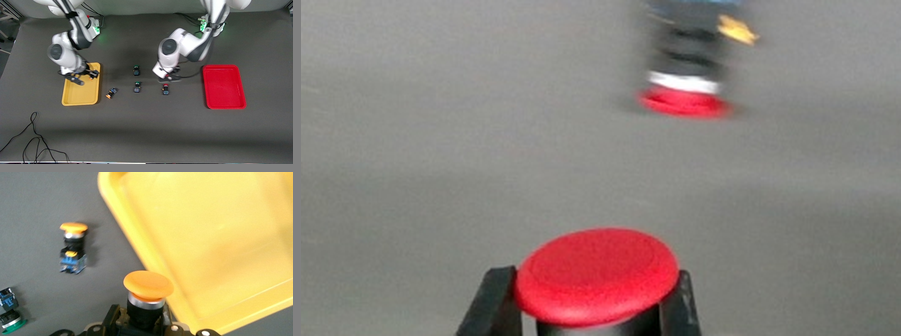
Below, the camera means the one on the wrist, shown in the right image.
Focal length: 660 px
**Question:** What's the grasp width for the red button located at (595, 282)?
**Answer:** Somewhere near 3.7 centimeters.

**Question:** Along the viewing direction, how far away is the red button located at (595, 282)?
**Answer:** Roughly 14.8 centimeters.

